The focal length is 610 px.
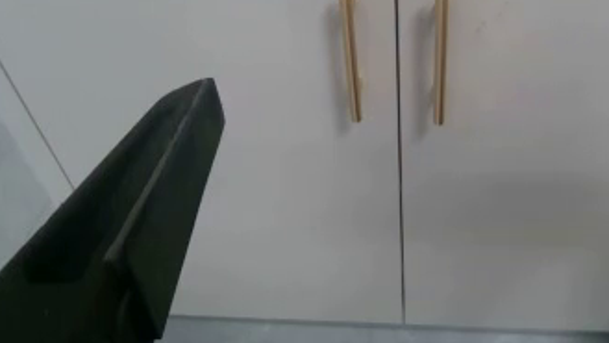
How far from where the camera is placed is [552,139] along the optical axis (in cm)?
62.2

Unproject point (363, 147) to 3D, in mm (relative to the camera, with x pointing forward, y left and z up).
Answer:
(677, -67, 27)

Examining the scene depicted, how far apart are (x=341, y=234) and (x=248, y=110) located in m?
0.239

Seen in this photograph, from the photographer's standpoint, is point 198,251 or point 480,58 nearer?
point 480,58

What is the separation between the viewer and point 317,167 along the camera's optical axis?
2.335 ft

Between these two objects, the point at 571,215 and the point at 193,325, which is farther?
the point at 193,325

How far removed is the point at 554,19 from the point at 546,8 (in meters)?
0.015

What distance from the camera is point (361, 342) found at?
1076 millimetres

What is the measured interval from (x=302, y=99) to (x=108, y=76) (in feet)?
0.659

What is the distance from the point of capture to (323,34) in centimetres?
56.6

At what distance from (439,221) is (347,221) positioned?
11.9 cm

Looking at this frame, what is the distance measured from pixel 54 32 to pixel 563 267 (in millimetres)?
683

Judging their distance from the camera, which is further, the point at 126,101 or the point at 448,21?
the point at 126,101

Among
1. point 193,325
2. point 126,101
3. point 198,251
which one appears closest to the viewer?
point 126,101

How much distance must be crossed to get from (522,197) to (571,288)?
230mm

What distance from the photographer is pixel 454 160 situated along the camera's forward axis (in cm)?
67.1

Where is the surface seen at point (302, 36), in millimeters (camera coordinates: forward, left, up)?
(571, 1, 129)

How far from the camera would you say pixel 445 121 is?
0.628 m

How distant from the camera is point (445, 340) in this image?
105.1cm

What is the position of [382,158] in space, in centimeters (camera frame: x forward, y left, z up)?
(68.7, -9.0, 1.5)

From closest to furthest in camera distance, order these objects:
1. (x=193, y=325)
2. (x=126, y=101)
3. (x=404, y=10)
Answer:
(x=404, y=10)
(x=126, y=101)
(x=193, y=325)

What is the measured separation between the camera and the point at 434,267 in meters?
0.842

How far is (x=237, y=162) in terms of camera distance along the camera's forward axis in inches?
28.48
